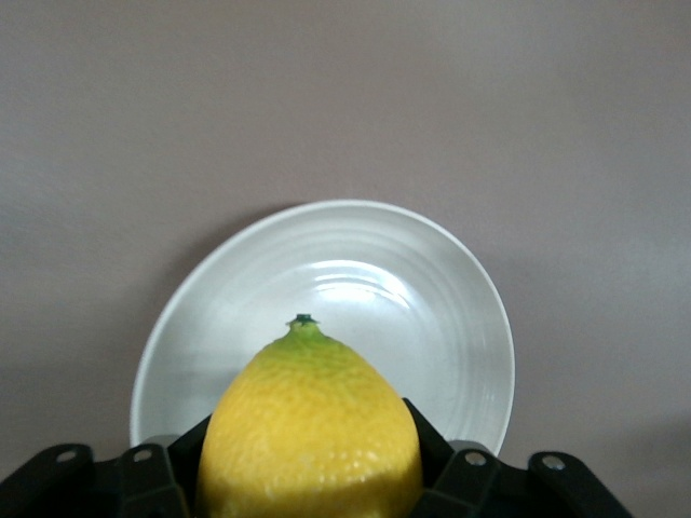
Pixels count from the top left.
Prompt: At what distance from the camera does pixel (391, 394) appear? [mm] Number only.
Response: 122

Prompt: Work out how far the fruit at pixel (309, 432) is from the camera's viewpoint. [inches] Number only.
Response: 4.0

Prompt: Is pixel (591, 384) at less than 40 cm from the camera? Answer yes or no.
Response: yes

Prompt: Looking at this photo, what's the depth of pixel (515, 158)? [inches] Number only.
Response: 10.2

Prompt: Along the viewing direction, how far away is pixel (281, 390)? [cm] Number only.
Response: 11.0

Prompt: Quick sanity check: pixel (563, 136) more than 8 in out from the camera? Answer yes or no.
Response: yes

